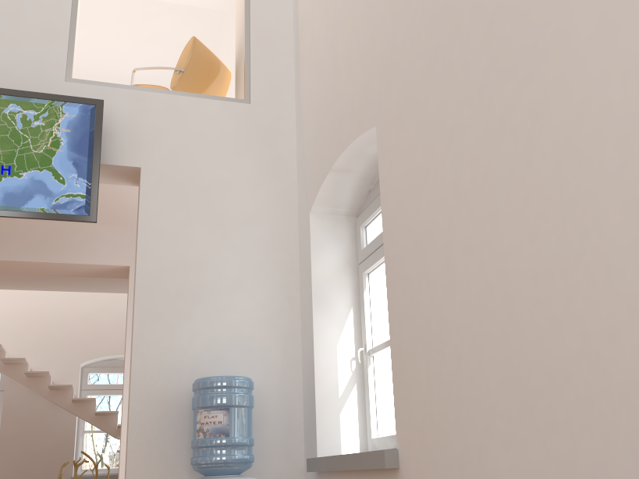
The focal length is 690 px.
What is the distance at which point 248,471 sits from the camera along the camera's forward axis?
14.5 feet

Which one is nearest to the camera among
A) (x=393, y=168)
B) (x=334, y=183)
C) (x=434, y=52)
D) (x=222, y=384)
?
(x=434, y=52)

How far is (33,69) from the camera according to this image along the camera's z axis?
4890 mm

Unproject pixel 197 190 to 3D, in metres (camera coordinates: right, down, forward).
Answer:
(-0.86, -0.34, 4.94)

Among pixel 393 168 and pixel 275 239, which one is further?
pixel 275 239

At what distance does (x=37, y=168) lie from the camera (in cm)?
453

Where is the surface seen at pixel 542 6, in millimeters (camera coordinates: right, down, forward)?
(710, -741, 2185)

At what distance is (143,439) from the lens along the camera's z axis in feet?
14.2

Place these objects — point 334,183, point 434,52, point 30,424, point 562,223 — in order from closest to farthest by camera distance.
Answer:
point 562,223 < point 434,52 < point 334,183 < point 30,424

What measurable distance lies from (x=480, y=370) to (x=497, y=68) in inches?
42.3

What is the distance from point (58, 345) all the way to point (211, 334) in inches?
261

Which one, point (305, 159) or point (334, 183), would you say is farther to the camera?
point (305, 159)

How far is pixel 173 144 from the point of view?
500cm

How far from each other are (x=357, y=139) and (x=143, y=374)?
202 centimetres

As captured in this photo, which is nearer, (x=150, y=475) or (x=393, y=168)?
(x=393, y=168)

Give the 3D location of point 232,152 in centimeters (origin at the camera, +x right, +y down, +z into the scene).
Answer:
(-63, -64, 511)

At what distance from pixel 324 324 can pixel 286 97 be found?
187 cm

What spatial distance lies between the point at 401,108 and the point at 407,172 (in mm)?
337

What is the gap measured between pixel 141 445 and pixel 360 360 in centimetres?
147

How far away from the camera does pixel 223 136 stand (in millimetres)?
5135

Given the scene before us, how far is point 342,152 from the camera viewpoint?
163 inches

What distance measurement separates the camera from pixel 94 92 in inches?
195

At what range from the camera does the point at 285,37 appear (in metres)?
5.56
